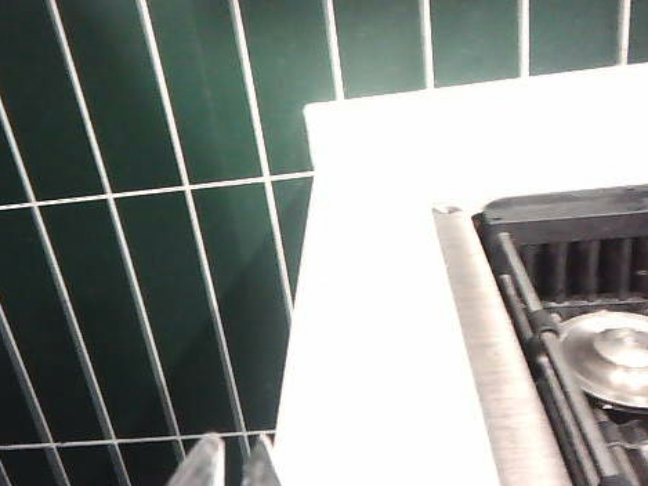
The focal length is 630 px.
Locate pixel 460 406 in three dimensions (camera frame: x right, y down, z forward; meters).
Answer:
(0.058, 0.070, 0.276)

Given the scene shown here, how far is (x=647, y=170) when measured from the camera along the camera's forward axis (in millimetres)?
476

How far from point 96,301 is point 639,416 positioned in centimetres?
50.2

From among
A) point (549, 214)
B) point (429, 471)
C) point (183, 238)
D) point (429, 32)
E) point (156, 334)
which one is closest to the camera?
point (429, 471)

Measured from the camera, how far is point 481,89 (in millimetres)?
532

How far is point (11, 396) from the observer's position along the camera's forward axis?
707mm

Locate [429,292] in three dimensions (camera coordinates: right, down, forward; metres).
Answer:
(0.060, 0.028, 0.361)

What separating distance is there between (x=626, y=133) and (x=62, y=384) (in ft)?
2.03

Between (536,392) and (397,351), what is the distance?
0.07 m

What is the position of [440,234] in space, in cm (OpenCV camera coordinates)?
(7.6, -0.6, 41.5)

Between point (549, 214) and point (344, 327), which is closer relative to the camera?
point (344, 327)

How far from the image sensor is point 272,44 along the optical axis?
1.724 feet

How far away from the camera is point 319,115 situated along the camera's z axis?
21.42 inches

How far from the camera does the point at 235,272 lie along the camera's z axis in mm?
622

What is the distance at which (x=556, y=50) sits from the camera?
0.52m

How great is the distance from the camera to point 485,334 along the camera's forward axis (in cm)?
31.6

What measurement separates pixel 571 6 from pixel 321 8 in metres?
0.20

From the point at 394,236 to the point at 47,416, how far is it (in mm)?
506

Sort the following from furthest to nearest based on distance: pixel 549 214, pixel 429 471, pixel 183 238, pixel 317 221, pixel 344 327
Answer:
pixel 183 238 > pixel 317 221 > pixel 549 214 > pixel 344 327 > pixel 429 471

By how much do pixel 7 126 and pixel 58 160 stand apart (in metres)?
0.05

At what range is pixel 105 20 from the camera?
0.52 metres

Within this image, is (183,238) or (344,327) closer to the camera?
(344,327)

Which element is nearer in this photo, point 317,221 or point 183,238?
point 317,221
